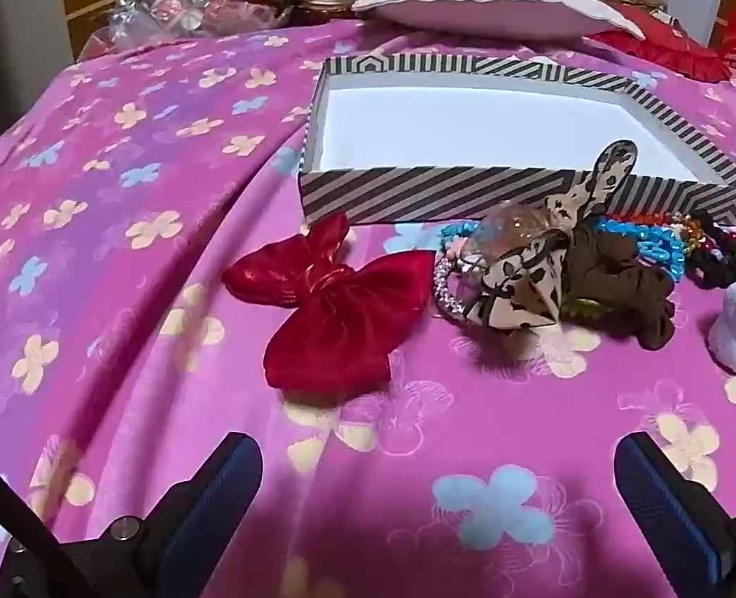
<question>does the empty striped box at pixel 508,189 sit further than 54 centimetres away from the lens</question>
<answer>no</answer>
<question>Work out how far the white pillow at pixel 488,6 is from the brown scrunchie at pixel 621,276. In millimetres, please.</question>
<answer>I get 493 millimetres.</answer>
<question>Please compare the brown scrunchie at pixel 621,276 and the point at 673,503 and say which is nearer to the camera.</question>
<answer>The point at 673,503.</answer>
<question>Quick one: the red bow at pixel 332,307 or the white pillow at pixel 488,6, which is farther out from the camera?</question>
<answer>The white pillow, I'd say.</answer>
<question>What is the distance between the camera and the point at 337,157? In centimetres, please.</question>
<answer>Maybe 29.5 centimetres.</answer>
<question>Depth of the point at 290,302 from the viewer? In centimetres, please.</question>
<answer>Roughly 19.8 centimetres.</answer>
